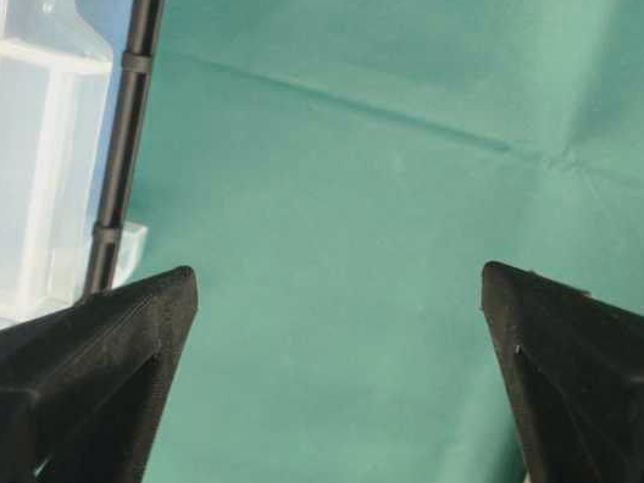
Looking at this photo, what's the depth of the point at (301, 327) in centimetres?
Approximately 41.1 cm.

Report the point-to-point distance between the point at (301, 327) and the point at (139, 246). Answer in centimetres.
Somewhere around 9.2 cm.

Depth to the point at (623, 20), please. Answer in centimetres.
35.3 cm or so.

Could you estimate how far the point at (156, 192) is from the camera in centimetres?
39.5 cm from the camera.

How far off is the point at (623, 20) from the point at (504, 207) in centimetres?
Straight line: 9.9 cm.

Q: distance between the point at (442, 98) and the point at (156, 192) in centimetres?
About 14.6 cm, straight-line.

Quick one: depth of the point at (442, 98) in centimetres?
Approximately 36.9 cm.

